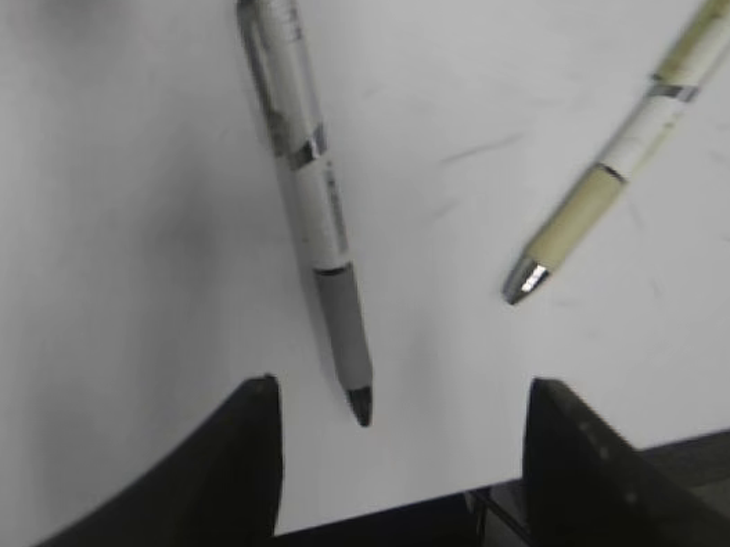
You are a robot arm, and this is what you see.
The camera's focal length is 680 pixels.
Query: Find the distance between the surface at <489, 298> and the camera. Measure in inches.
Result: 9.0
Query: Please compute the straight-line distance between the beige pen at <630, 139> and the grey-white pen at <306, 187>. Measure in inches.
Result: 4.5
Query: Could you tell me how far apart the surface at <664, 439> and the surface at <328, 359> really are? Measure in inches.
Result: 5.8
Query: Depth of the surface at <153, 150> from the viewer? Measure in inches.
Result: 7.2
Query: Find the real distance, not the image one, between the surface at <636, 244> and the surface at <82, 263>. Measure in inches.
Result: 7.2
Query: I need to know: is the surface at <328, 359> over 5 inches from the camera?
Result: yep
